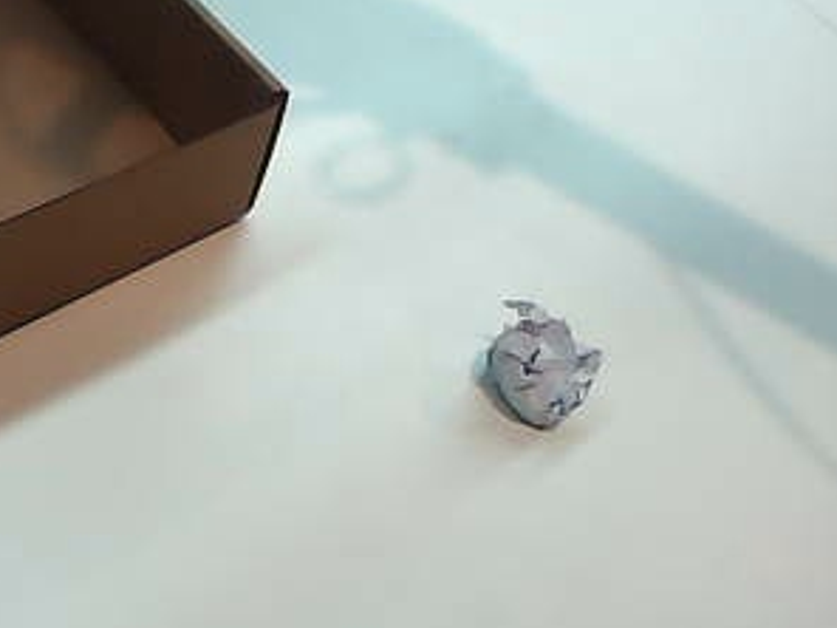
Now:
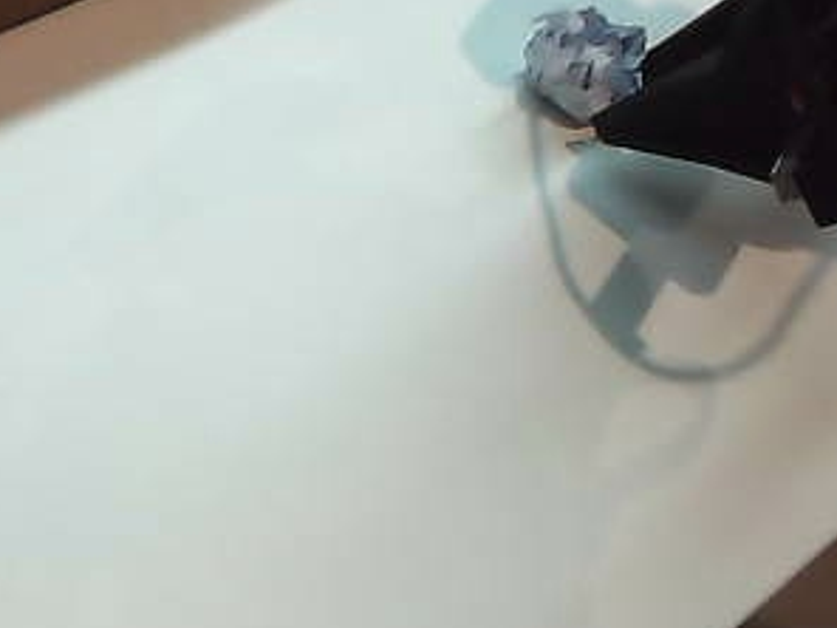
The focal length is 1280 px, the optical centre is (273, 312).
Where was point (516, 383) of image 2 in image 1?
out of view
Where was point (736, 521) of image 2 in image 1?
out of view
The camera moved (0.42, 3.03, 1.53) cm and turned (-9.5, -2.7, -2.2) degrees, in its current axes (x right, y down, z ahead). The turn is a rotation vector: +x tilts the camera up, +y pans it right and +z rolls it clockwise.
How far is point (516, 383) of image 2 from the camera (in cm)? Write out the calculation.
In image 1: out of view, so can't triangulate
Depth by eye ≈ 38.9 cm
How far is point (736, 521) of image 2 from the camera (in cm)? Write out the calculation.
In image 1: out of view, so can't triangulate
Depth by eye ≈ 38.2 cm
